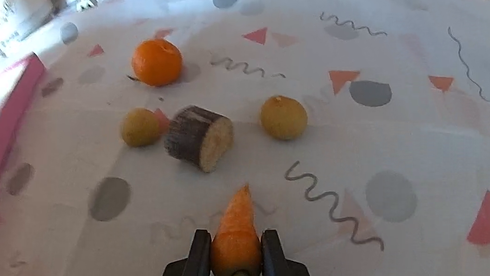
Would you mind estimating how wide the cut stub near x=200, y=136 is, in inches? Somewhere near 1.4 inches.
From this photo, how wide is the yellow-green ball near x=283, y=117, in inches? Roughly 1.1 inches.
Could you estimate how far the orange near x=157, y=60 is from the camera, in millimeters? 198 millimeters or so.
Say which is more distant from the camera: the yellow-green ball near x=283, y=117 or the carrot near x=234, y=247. That would be the yellow-green ball.
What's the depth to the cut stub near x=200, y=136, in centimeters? About 14.5 centimeters.
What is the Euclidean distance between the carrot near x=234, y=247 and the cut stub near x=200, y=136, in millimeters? About 64 millimeters, straight-line.
